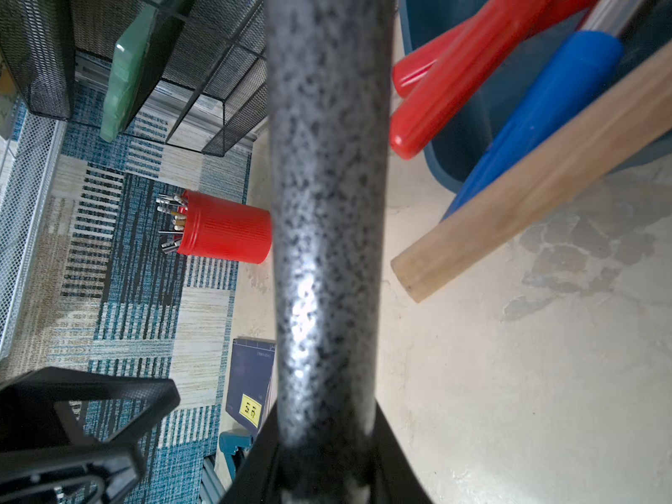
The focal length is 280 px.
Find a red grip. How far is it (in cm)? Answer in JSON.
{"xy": [486, 43], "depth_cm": 14.1}
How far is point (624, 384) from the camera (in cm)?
16.7
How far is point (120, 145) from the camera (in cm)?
59.5
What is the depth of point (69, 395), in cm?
15.7
